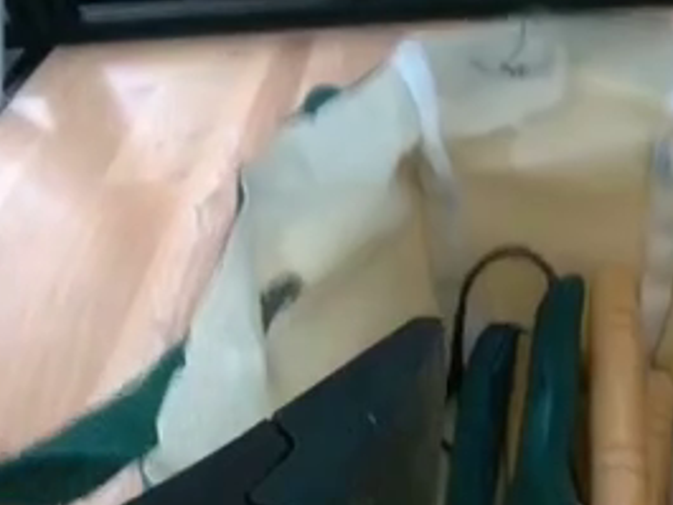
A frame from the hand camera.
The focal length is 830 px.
Depth comparison of the dark shears at [526, 432] and the surface at [140, 46]: the farther is the surface at [140, 46].
The wooden handle at [623, 430] lies at a distance from the surface at [562, 92] of about 10.2 cm.
Along the camera's viewing axis, the wooden handle at [623, 430] is 23.6 cm out.
The surface at [110, 237] appears at a camera distance of 43.2 cm.
Looking through the camera, the surface at [181, 8] is about 61.0 cm away.
Along the camera's viewing axis, the surface at [562, 92] is 23.5 cm out.
The camera is separated from the surface at [39, 430] by 33.8 cm.
The distance from the camera to the surface at [166, 318] is 37.6 cm.
